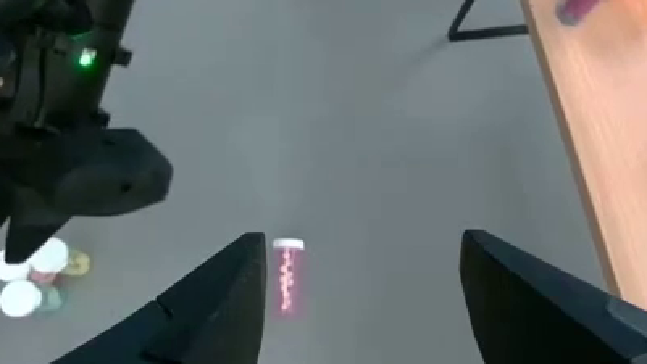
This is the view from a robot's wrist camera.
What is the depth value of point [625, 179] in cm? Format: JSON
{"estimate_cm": 35}
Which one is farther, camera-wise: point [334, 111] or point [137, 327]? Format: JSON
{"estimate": "point [334, 111]"}
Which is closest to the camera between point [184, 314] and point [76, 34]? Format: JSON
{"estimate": "point [184, 314]"}
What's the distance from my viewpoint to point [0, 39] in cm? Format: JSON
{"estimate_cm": 24}
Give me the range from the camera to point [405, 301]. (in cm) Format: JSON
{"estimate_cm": 46}
